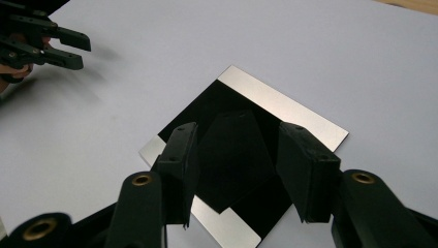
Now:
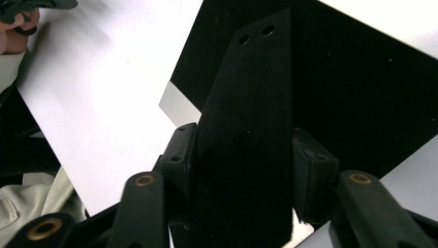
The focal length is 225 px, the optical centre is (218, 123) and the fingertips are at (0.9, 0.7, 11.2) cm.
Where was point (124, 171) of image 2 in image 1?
[87, 210]
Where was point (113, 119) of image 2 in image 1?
[85, 163]
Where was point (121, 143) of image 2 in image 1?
[89, 184]
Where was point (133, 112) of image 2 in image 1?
[110, 157]
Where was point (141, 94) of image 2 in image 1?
[121, 143]
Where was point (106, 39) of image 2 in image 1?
[97, 100]
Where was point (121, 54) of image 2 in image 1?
[109, 112]
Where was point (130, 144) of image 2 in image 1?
[100, 185]
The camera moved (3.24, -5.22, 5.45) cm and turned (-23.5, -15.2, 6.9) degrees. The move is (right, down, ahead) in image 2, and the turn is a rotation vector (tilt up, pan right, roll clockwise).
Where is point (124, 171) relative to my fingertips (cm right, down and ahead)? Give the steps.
In image 1: (87, 210)
Lens distortion: small
With the camera's turn undone = (87, 210) rotated by (23.5, 15.2, -6.9) degrees = (168, 119)
Disparity in y = 119 − 171 = -52 px
Pixels from centre = 119 − 123 = -4 px
Depth = (focal length × move down − pixels from centre × move ahead) / disparity = (225 × (-5.22) − (-4) × 5.45) / (-52) = (-1174.5 − (-21.8)) / (-52) = -1152.7 / (-52) = 22.2 cm
Right of the camera = (x − centre x) × depth / focal length = (124 − 218) × 22.2 / 225 = -9.3 cm
Down from the camera = (y − centre y) × depth / focal length = (171 − 123) × 22.2 / 225 = 4.7 cm
Offset = (right, down, depth) − fingertips = (-9.3, 4.7, 22.2) − (0.9, 0.7, 11.2) = (-10.2, 4.0, 11.0) cm
Between the fingers? no
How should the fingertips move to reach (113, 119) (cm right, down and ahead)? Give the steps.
In image 1: (85, 163)
Lens distortion: small
With the camera's turn undone = (85, 163) rotated by (23.5, 15.2, -6.9) degrees = (156, 81)
Disparity in x = 156 − 113 = 43 px
Pixels from centre = 156 − 218 = -62 px
Depth = (focal length × move right − pixels from centre × move ahead) / disparity = (225 × 3.24 − (-62) × 5.45) / 43 = (729 − (-337.9)) / 43 = 1066.9 / 43 = 24.8 cm
Right of the camera = (x − centre x) × depth / focal length = (113 − 218) × 24.8 / 225 = -11.6 cm
Down from the camera = (y − centre y) × depth / focal length = (119 − 123) × 24.8 / 225 = -0.4 cm
Offset = (right, down, depth) − fingertips = (-11.6, -0.4, 24.8) − (0.9, 0.7, 11.2) = (-12.5, -1.1, 13.6) cm
Between the fingers? no
